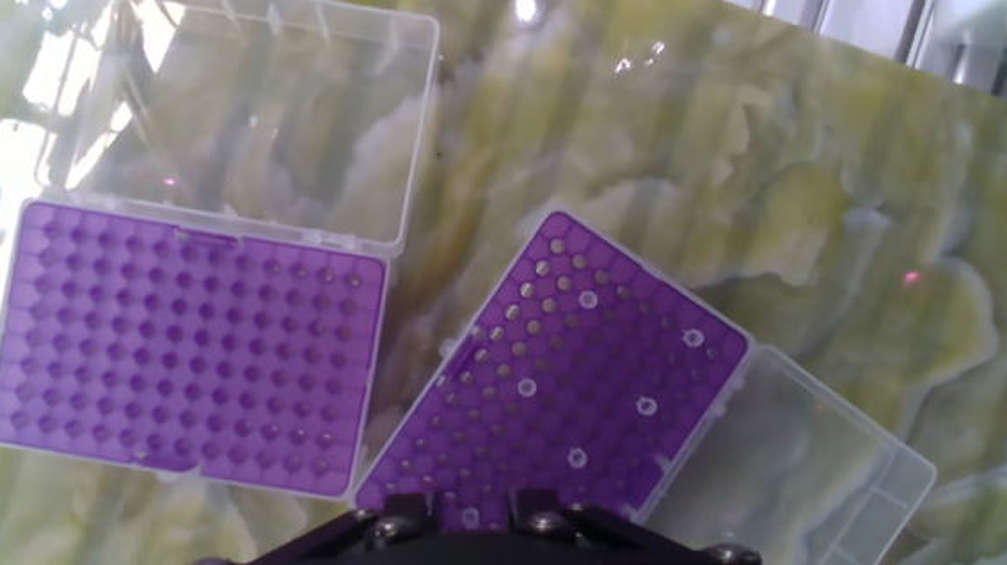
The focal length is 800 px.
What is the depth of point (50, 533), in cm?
30.6
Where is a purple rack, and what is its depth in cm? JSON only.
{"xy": [189, 340], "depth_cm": 26.2}
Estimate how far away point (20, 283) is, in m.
0.26
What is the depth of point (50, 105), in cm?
30.7
